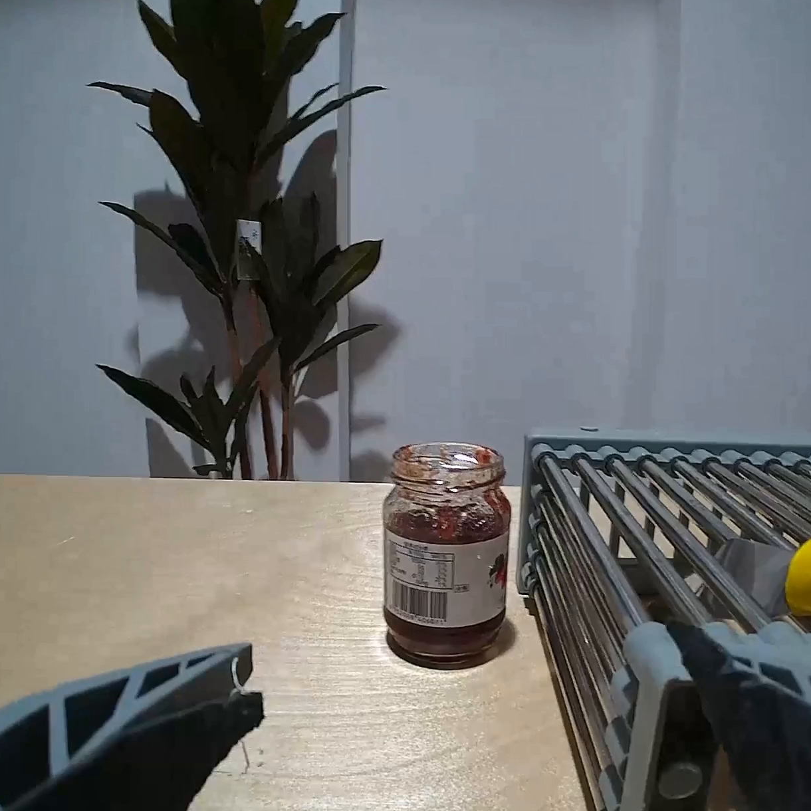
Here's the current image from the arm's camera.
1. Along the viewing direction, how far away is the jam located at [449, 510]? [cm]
~28 centimeters
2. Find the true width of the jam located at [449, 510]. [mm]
~55 millimeters
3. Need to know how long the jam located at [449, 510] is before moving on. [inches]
~4 inches
